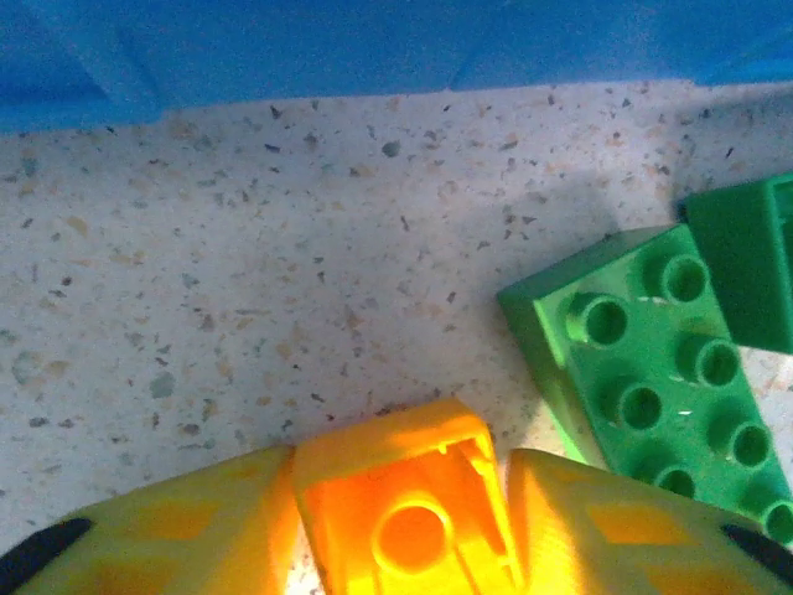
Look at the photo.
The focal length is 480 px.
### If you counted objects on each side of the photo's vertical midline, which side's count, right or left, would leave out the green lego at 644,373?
Left.

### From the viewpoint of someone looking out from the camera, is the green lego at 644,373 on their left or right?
Right.

